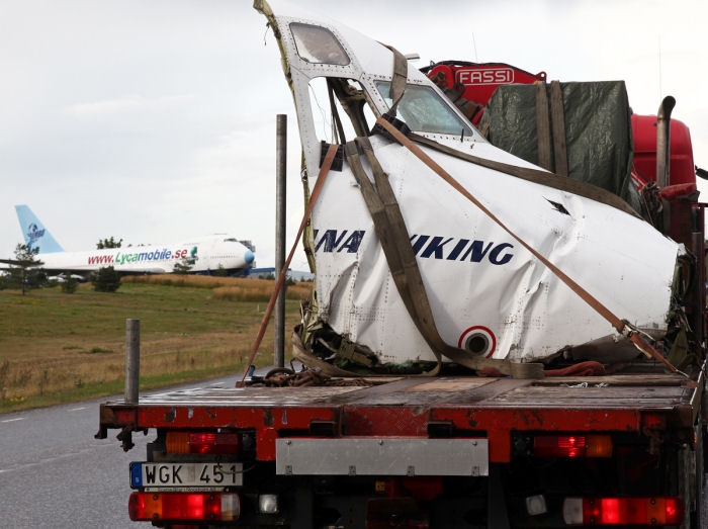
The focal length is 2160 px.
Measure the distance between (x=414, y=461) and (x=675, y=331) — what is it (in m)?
4.93

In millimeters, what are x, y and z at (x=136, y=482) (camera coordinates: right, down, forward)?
(-945, 947, 9352)

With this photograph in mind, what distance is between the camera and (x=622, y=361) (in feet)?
40.7

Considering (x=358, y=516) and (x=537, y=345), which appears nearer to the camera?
(x=358, y=516)

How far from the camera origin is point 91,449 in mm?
23750

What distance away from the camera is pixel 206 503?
9227mm

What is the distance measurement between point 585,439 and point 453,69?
33.0ft

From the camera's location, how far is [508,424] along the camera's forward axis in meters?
8.20

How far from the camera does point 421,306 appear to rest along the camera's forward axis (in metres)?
12.3

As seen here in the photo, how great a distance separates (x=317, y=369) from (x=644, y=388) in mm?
2956

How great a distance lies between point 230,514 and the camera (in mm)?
9187

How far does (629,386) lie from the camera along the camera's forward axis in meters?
10.2

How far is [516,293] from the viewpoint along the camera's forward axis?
40.5 feet

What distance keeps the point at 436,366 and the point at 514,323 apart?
523 millimetres

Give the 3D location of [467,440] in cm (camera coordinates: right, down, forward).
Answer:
(43, 66, 811)

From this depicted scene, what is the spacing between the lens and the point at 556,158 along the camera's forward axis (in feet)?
51.1

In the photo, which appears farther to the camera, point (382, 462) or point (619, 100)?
point (619, 100)

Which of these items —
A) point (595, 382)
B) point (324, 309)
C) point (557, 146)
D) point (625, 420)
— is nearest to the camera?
point (625, 420)

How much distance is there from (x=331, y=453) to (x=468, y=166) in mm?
5159

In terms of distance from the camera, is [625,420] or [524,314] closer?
[625,420]

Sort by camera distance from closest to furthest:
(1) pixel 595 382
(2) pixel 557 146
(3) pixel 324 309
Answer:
(1) pixel 595 382 → (3) pixel 324 309 → (2) pixel 557 146

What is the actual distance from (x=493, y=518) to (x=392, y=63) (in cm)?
666

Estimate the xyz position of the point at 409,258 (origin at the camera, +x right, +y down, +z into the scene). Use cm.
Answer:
(31, -3, 1228)
